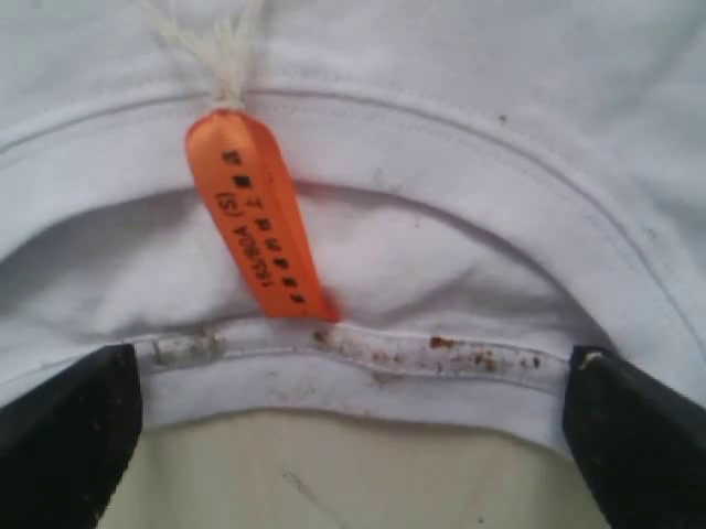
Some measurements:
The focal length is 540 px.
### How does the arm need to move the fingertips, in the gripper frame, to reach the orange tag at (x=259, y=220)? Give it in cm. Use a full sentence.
The gripper-frame move from the fingertips to the orange tag at (x=259, y=220) is 2.0 cm to the left, 3.7 cm up and 0.2 cm forward.

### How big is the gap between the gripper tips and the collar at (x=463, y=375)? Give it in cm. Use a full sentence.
The straight-line distance between the gripper tips and the collar at (x=463, y=375) is 2.8 cm.

